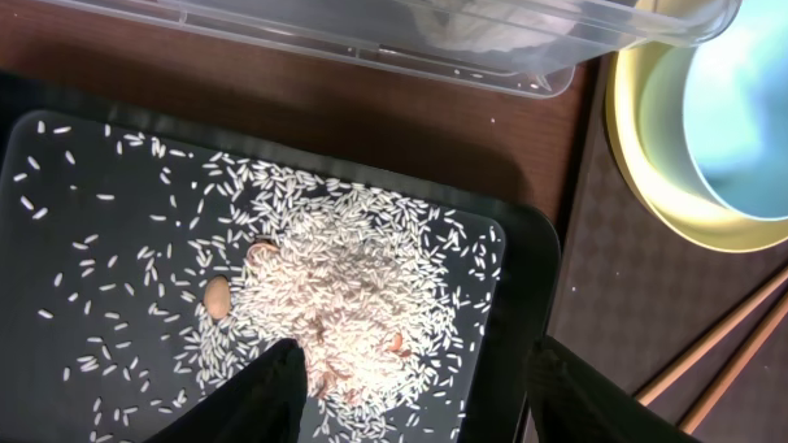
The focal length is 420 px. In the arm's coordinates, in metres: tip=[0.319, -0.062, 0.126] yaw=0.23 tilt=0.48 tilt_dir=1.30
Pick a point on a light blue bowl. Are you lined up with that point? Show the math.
Light blue bowl: at (754, 74)
Going straight down, the gripper lands at: (349, 264)
Gap right in the image ≈ 0.248 m
Gap up in the image ≈ 0.113 m
Image right, in the arm's axes = (cos(yaw), sin(yaw)) = (cos(0.23), sin(0.23)) = (0.974, 0.228)
Image up, in the arm's axes = (-sin(yaw), cos(yaw)) = (-0.228, 0.974)
Move = gap right · image right + gap up · image up = 0.248 · (0.974, 0.228) + 0.113 · (-0.228, 0.974) = (0.216, 0.167) m
Target = tip + move = (0.319, -0.062) + (0.216, 0.167) = (0.535, 0.105) m
Length of the move = √(0.216² + 0.167²) = 0.273 m
Lined up (within 0.02 m)? 0.273 ≥ 0.02, so no
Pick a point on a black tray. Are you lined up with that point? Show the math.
Black tray: at (22, 96)
Going straight down, the gripper lands at: (349, 264)
Gap right in the image ≈ -0.139 m
Gap up in the image ≈ 0.076 m
Image right, in the arm's axes = (cos(yaw), sin(yaw)) = (cos(0.23), sin(0.23)) = (0.974, 0.228)
Image up, in the arm's axes = (-sin(yaw), cos(yaw)) = (-0.228, 0.974)
Move = gap right · image right + gap up · image up = -0.139 · (0.974, 0.228) + 0.076 · (-0.228, 0.974) = (-0.153, 0.042) m
Target = tip + move = (0.319, -0.062) + (-0.153, 0.042) = (0.166, -0.020) m
Length of the move = √((-0.153)² + 0.042²) = 0.159 m
Lined up (within 0.02 m)? 0.159 ≥ 0.02, so no
